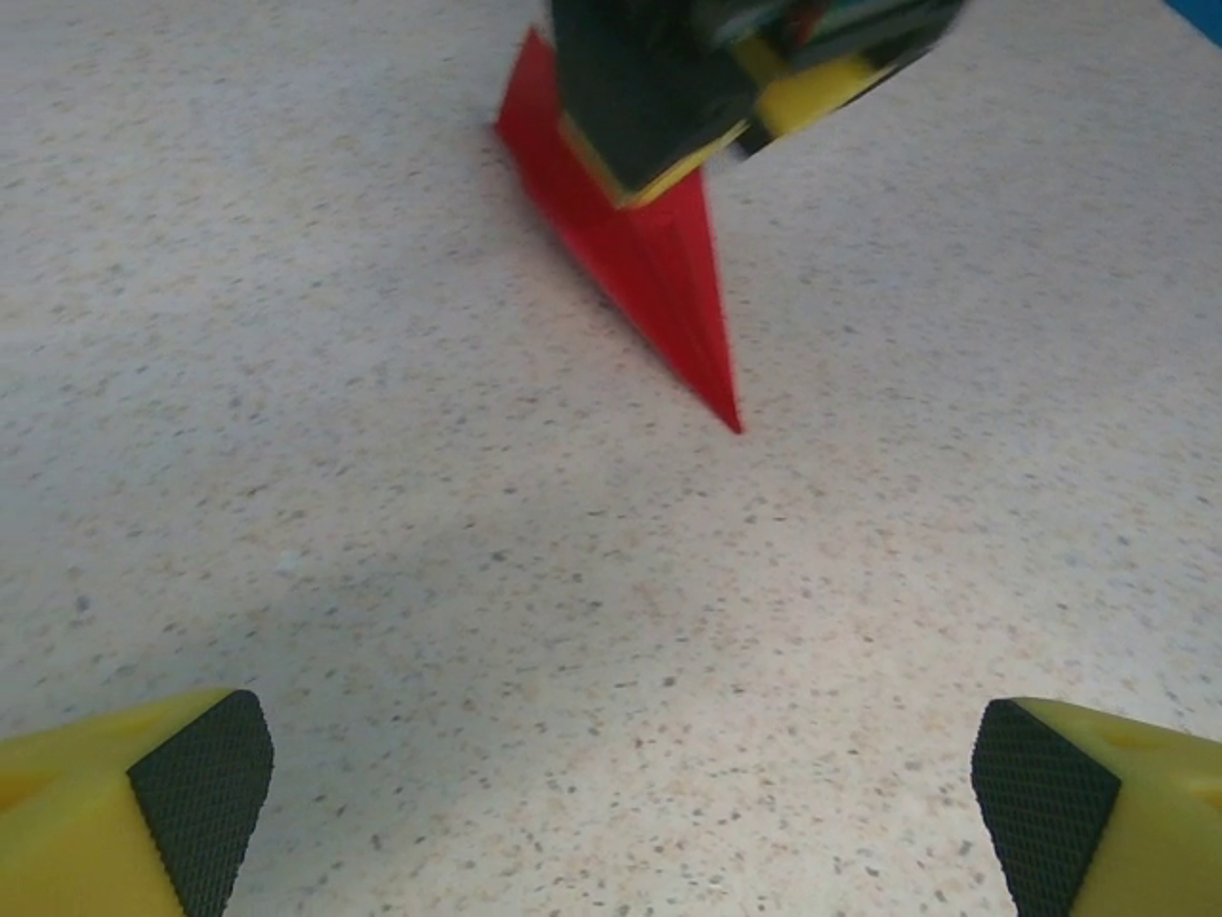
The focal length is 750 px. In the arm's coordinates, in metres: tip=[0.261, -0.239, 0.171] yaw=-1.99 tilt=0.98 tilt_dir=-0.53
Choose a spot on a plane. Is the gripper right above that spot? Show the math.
Plane: at (650, 249)
Where the gripper would land: (540, 808)
Gap right in the picture ≈ 0.034 m
Gap up in the picture ≈ 0.214 m
Picture right, in the arm's axes = (cos(yaw), sin(yaw)) = (cos(-1.99), sin(-1.99)) = (-0.407, -0.913)
Picture up, in the arm's axes = (-sin(yaw), cos(yaw)) = (0.913, -0.407)
Move = gap right × picture right + gap up × picture up = 0.034 × (-0.407, -0.913) + 0.214 × (0.913, -0.407) = (0.182, -0.118) m
Goal = tip + move = (0.261, -0.239) + (0.182, -0.118) = (0.443, -0.357) m
Distance to move = √(0.182² + (-0.118)²) = 0.217 m
Lined up (within 0.02 m)? 0.217 ≥ 0.02, so no
